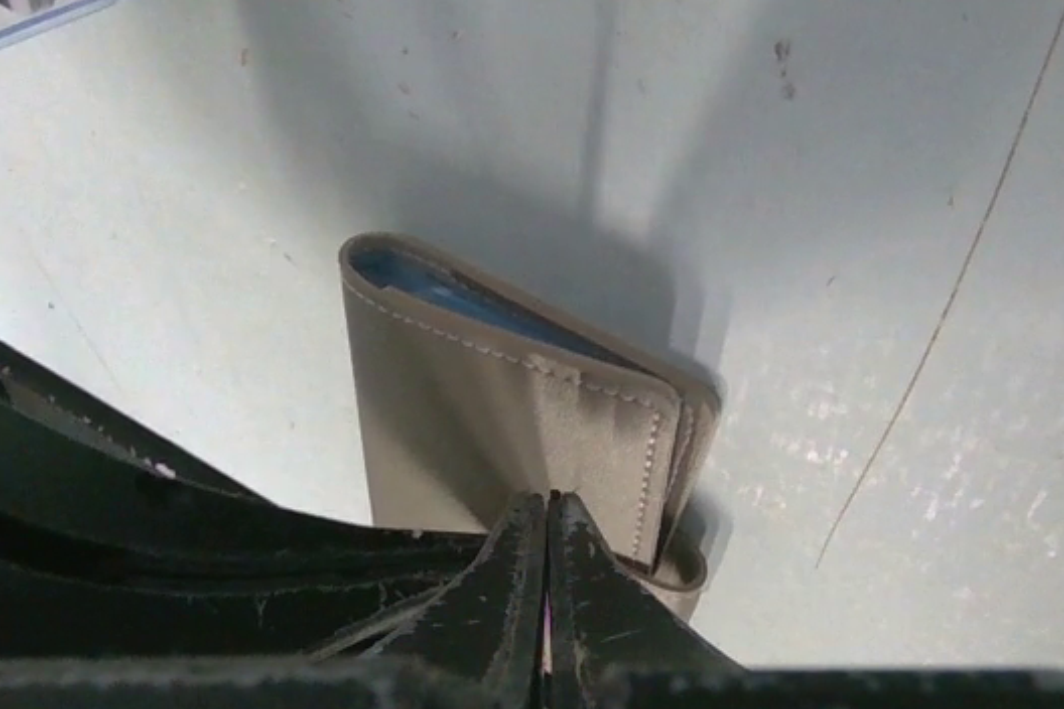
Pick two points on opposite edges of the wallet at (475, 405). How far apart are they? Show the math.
Actual span ≈ 7.1 cm
Endpoints: (354, 369), (696, 471)
Apparent span = sqrt((696 - 354)^2 + (471 - 369)^2) = 357 px
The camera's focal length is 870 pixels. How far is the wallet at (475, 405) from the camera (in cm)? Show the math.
Depth = focal length * actual span / apparent span = 870 * 7.1 / 357 = 17.3 cm
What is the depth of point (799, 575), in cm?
17.0
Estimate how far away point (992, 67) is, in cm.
10.0
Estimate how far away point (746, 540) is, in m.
0.17
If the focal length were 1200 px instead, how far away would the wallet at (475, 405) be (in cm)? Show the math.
Depth = focal length * actual span / apparent span = 1200 * 7.1 / 357 = 23.9 cm
